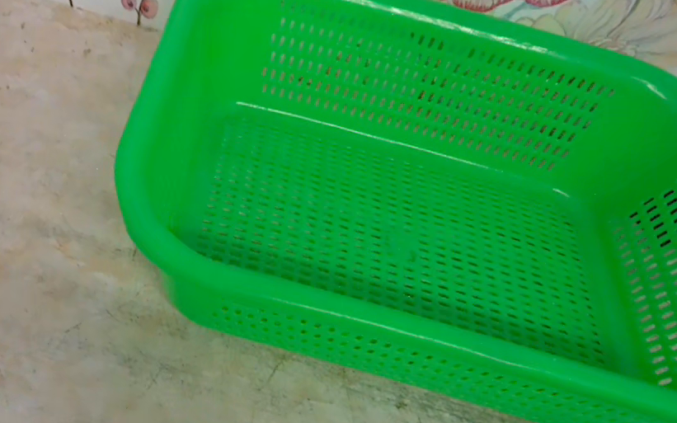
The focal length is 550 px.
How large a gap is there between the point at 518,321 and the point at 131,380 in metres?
0.261

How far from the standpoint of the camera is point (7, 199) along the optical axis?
12.75 inches

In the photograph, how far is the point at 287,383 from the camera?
0.321 metres

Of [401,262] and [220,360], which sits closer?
[220,360]

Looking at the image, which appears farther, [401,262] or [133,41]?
[133,41]

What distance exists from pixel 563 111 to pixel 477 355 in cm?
26.4

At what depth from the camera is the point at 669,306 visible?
42.2 cm

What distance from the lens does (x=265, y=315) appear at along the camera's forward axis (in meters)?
0.284

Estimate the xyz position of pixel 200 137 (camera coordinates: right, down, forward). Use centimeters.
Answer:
(-10.0, -5.1, 39.8)

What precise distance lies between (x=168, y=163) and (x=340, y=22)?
0.572 feet

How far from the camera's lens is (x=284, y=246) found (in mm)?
377

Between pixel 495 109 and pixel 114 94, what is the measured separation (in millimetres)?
289

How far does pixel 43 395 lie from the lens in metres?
0.258

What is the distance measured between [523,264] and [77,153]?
0.328m

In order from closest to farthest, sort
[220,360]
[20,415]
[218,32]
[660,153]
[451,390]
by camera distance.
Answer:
[20,415] < [220,360] < [451,390] < [218,32] < [660,153]

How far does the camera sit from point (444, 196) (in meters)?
0.465

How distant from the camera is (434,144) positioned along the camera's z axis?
484mm

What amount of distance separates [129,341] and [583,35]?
403 millimetres

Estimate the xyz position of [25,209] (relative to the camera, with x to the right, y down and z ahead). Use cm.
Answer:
(-20.1, -0.3, 32.4)

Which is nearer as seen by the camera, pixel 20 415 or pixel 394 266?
pixel 20 415

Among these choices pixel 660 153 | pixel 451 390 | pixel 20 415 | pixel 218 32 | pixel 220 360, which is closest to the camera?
pixel 20 415

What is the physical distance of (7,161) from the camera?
0.343 metres

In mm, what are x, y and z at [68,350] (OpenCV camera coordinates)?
(-148, 72, 278)
